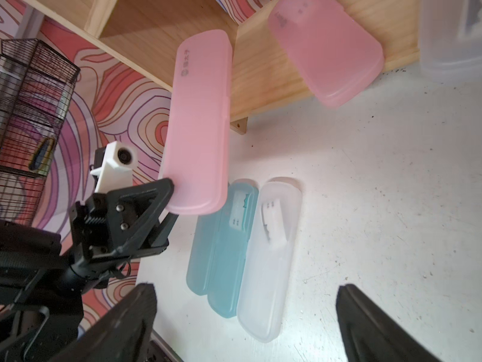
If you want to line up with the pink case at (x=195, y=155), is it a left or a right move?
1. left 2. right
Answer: 1.
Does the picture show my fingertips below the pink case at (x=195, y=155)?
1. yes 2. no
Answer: 1.
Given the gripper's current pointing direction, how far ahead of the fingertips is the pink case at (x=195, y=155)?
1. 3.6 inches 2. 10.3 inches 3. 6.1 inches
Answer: 3.
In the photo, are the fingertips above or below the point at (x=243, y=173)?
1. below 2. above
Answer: 1.
